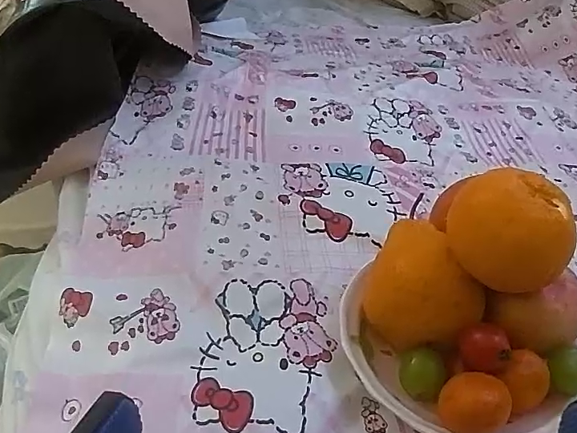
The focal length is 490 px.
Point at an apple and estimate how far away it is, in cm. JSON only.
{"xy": [542, 314], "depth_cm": 31.2}
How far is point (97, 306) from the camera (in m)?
0.330
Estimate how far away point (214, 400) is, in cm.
29.1
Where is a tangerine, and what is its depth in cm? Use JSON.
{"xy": [474, 404], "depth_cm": 27.5}
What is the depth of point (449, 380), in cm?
29.2
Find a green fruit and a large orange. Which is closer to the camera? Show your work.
Green fruit: at (421, 374), depth ~ 31.2 cm
Large orange: at (514, 231), depth ~ 26.7 cm
Depths: 26.7 < 31.2
Closer: large orange
